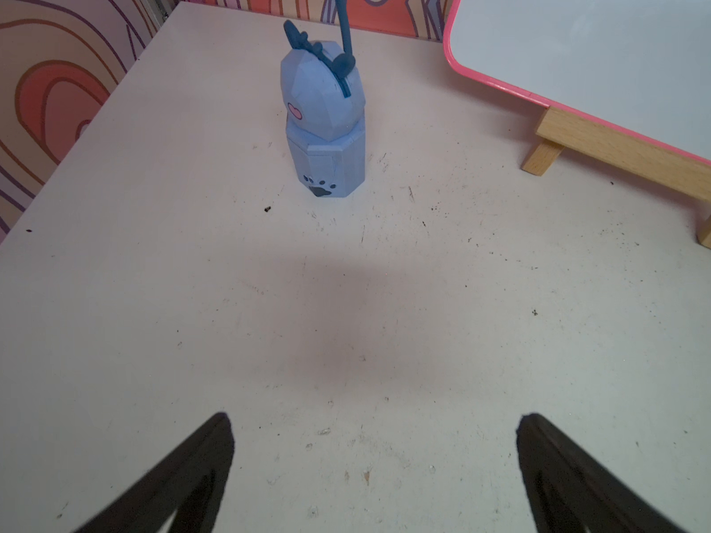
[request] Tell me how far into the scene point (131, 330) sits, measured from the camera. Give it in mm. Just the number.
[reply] 216
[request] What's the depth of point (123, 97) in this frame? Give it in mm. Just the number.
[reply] 310
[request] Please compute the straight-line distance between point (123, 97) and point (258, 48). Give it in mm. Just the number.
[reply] 144
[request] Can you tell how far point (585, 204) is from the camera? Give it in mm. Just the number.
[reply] 246
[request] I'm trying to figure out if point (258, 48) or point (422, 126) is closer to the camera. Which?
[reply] point (422, 126)
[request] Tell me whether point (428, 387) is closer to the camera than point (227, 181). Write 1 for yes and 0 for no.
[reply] 1
